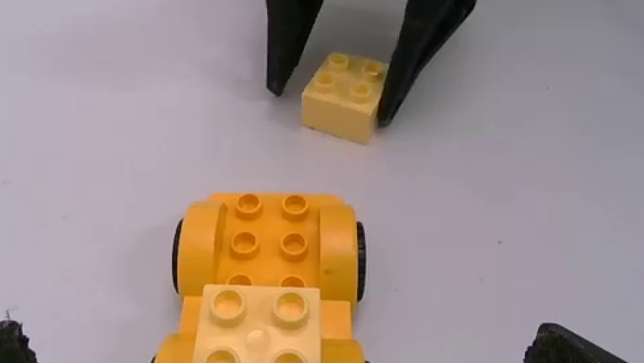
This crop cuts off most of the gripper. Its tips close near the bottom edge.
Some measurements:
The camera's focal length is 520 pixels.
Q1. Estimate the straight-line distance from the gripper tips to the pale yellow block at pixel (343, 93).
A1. about 14.6 cm

